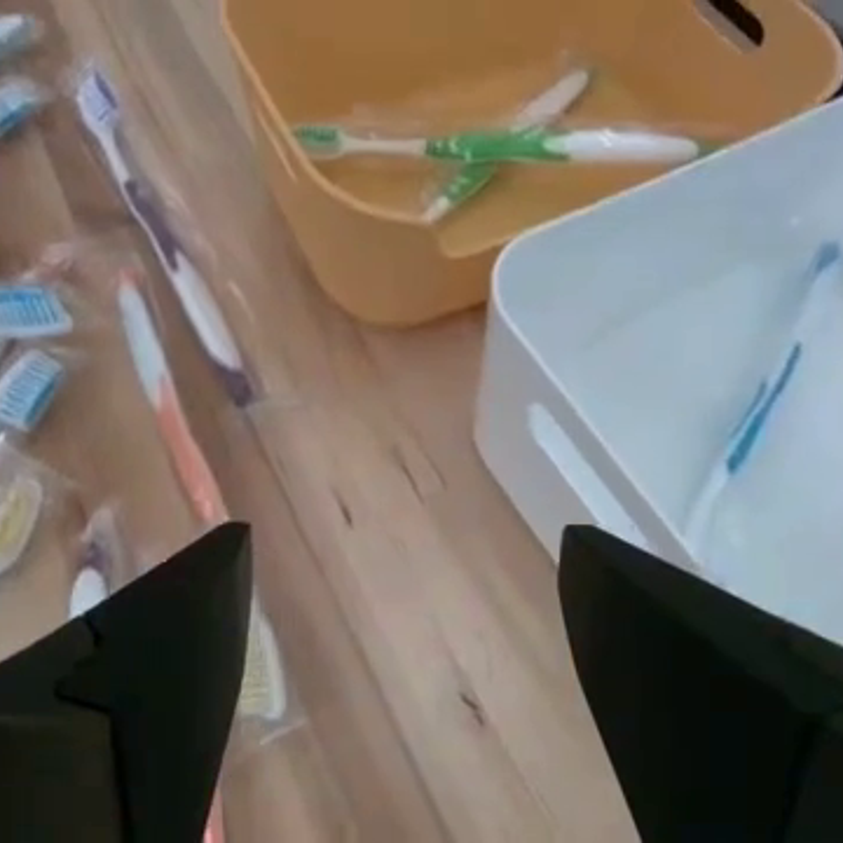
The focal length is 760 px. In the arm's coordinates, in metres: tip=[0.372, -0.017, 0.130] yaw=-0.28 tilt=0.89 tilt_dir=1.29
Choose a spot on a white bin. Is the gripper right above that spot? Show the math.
White bin: at (804, 422)
Spot straight below the gripper: (365, 722)
Gap right in the image ≈ 0.163 m
Gap up in the image ≈ 0.104 m
Image right, in the arm's axes = (cos(yaw), sin(yaw)) = (cos(-0.28), sin(-0.28)) = (0.961, -0.276)
Image up, in the arm's axes = (-sin(yaw), cos(yaw)) = (0.276, 0.961)
Move = gap right × image right + gap up × image up = 0.163 × (0.961, -0.276) + 0.104 × (0.276, 0.961) = (0.185, 0.055) m
New position = tip + move = (0.372, -0.017) + (0.185, 0.055) = (0.557, 0.038) m
Distance to move = √(0.185² + 0.055²) = 0.193 m
Lined up (within 0.02 m)? 0.193 ≥ 0.02, so no
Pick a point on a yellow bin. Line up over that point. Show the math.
Yellow bin: at (525, 118)
Spot straight below the gripper: (365, 722)
Gap right in the image ≈ 0.076 m
Gap up in the image ≈ 0.256 m
Image right, in the arm's axes = (cos(yaw), sin(yaw)) = (cos(-0.28), sin(-0.28)) = (0.961, -0.276)
Image up, in the arm's axes = (-sin(yaw), cos(yaw)) = (0.276, 0.961)
Move = gap right × image right + gap up × image up = 0.076 × (0.961, -0.276) + 0.256 × (0.276, 0.961) = (0.144, 0.225) m
New position = tip + move = (0.372, -0.017) + (0.144, 0.225) = (0.516, 0.208) m
Distance to move = √(0.144² + 0.225²) = 0.267 m
Lined up to begin with (within 0.02 m)? 0.267 ≥ 0.02, so no
